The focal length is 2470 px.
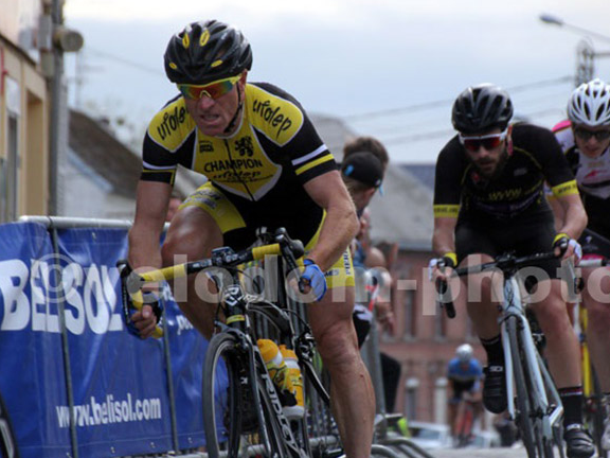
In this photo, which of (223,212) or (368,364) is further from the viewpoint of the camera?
(368,364)

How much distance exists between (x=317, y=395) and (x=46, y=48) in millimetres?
27475

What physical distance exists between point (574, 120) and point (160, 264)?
17.5ft

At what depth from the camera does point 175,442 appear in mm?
14647

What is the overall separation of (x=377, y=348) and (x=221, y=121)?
27.6ft

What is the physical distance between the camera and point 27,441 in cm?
1228

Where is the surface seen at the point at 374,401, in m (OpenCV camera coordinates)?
(0.31, 0.76, 10.89)

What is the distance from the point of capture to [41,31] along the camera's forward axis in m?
38.0

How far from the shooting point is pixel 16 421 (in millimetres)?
12392

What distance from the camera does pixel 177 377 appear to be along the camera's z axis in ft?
49.0

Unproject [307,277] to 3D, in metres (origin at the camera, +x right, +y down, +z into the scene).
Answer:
(0.01, 0.18, 9.25)

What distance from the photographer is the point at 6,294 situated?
12.3m

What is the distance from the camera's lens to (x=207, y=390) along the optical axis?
8617mm

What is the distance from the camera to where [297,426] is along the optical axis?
398 inches

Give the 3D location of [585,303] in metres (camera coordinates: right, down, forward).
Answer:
(1.77, 0.47, 15.60)

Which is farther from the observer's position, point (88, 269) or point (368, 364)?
point (368, 364)

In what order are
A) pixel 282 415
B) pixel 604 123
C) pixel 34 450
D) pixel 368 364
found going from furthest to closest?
pixel 368 364, pixel 604 123, pixel 34 450, pixel 282 415

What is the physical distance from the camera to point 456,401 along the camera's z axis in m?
54.3

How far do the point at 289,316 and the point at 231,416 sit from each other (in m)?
1.20

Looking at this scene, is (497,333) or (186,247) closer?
(186,247)

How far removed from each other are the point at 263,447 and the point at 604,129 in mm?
6148

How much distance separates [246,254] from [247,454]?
29.9 inches

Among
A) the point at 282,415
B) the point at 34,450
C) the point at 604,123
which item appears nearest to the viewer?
the point at 282,415
